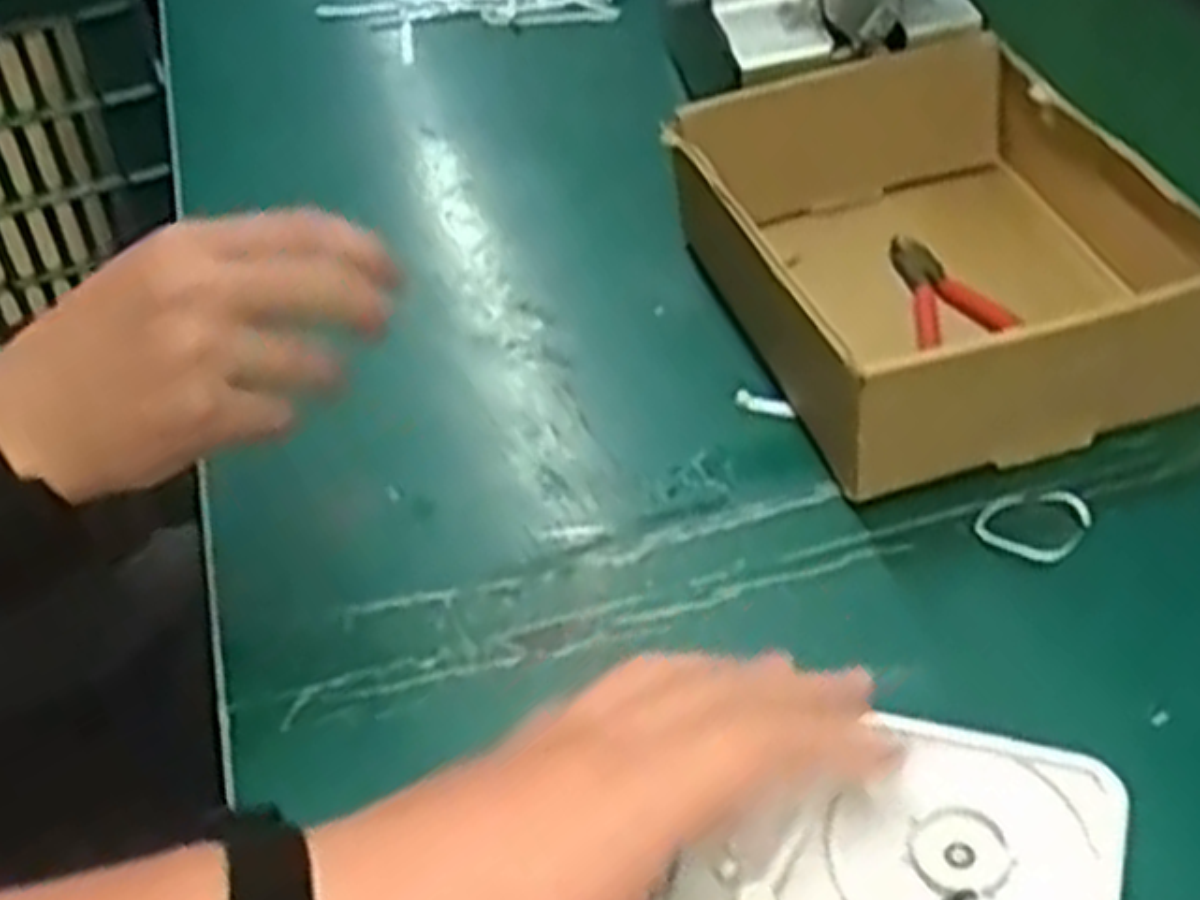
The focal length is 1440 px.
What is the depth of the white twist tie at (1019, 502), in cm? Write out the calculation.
Opposite edges: (972, 525), (1092, 525)
Actual span ≈ 4.7 cm
Span in the image = 1092 - 972 = 120 px
Distance from the camera = focal length * actual span / span in the image = 1440 * 4.7 / 120 = 56.4 cm
